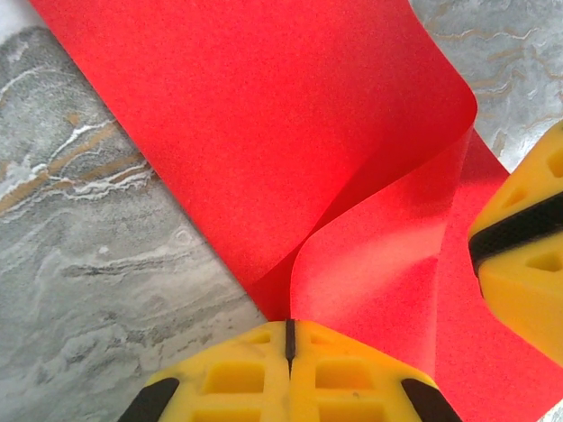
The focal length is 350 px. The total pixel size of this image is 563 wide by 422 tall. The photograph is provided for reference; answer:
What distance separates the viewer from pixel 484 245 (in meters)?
0.077

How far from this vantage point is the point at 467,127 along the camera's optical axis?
120 millimetres

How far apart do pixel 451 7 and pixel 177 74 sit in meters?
0.098

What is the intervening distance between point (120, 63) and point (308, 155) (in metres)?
0.050

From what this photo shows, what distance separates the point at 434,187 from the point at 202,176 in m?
0.074

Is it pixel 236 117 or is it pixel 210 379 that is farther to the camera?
pixel 236 117

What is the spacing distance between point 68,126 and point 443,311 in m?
0.119

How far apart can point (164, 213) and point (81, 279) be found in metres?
0.022

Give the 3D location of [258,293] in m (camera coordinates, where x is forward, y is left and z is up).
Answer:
(0.092, 0.006, -0.021)

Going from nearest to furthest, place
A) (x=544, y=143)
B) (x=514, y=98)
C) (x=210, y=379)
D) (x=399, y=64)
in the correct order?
(x=210, y=379), (x=544, y=143), (x=399, y=64), (x=514, y=98)

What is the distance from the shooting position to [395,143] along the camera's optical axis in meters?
0.108

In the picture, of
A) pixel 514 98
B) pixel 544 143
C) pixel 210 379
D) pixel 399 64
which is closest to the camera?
pixel 210 379

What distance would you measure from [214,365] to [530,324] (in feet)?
0.204

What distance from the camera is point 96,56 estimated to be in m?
0.075

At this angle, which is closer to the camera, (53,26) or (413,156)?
(53,26)

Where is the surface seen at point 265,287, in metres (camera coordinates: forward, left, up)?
(0.093, 0.004, -0.020)

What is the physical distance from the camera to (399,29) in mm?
108

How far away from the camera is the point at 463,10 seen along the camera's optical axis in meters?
0.121

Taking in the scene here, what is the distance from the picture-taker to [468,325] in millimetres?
119

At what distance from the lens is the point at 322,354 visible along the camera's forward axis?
2.80 inches

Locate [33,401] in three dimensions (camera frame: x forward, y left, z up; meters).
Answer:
(0.073, 0.052, -0.040)

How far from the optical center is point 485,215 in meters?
0.084

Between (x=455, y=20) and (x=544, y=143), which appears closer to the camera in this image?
(x=544, y=143)
